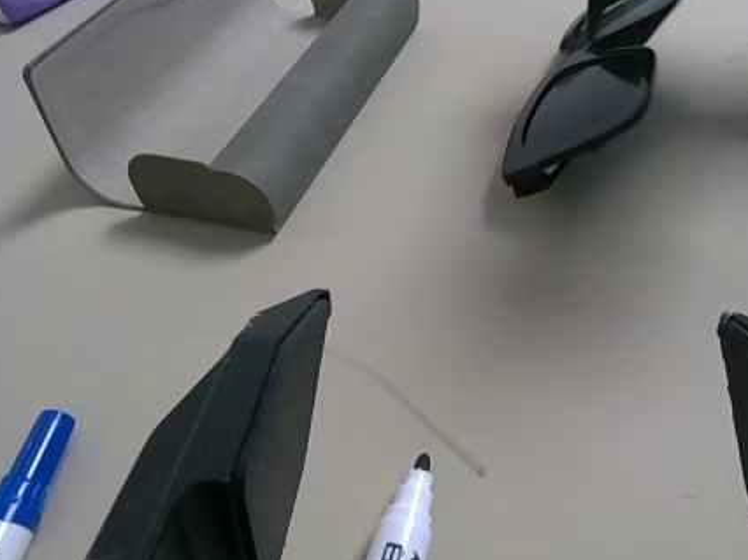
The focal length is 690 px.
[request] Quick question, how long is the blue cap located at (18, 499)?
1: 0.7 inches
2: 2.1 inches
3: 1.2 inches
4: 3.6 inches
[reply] 3
